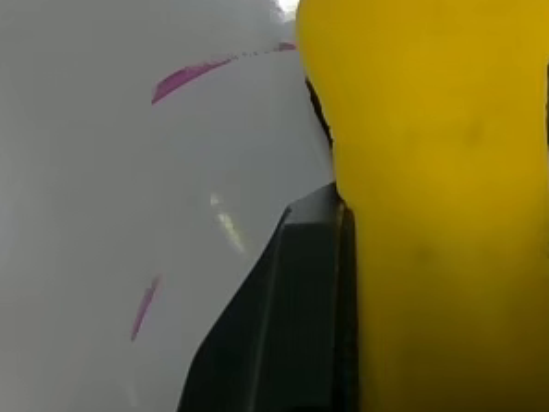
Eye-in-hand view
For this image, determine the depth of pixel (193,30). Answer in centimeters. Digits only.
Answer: 11.9
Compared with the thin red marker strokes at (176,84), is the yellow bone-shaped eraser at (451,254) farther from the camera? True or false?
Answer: false
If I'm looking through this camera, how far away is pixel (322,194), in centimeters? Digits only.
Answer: 9.2
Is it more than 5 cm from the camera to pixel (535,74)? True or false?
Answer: true
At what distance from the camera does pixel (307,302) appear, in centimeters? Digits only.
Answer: 7.1
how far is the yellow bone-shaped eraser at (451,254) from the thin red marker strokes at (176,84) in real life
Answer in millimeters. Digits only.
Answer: 58
